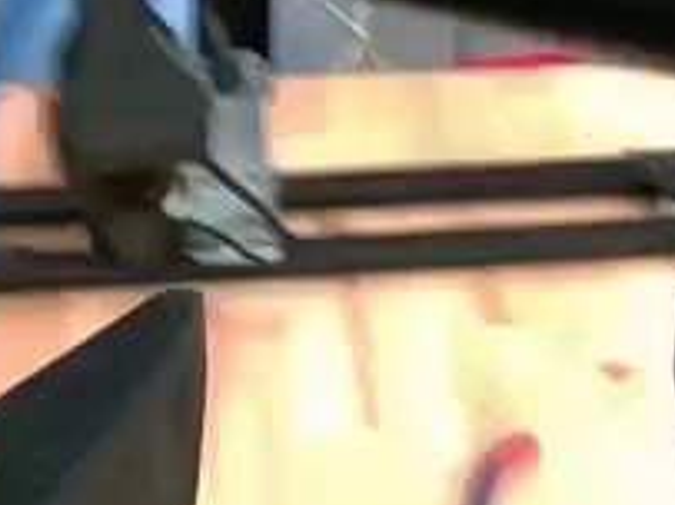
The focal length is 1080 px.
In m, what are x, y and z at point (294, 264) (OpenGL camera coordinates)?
(-0.026, -0.006, -0.664)

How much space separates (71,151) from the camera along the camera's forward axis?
1.866ft

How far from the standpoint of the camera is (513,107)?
30.24 inches

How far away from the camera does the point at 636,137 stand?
0.751 meters

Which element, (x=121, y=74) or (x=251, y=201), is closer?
(x=121, y=74)

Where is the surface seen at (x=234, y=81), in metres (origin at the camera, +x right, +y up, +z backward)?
(-0.072, 0.120, -0.747)

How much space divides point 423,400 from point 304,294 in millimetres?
101

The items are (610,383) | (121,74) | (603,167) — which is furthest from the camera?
(603,167)

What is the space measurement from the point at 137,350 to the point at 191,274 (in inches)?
22.55

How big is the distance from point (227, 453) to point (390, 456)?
0.287ft

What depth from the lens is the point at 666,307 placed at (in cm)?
66.4

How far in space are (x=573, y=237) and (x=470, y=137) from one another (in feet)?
0.362

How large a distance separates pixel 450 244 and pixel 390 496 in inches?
6.81

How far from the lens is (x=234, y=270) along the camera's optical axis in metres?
0.661

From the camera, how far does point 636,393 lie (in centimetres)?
62.4

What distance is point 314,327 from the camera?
0.644 metres

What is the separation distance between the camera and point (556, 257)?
684 millimetres

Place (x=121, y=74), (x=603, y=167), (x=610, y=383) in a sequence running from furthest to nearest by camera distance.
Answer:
(x=603, y=167) > (x=610, y=383) > (x=121, y=74)

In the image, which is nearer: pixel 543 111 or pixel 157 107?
pixel 157 107

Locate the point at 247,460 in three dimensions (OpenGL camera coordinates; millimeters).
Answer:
(-48, -109, -587)

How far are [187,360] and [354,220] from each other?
59.6cm

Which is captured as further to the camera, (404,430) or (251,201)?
(251,201)

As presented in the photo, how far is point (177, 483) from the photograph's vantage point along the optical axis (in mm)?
97
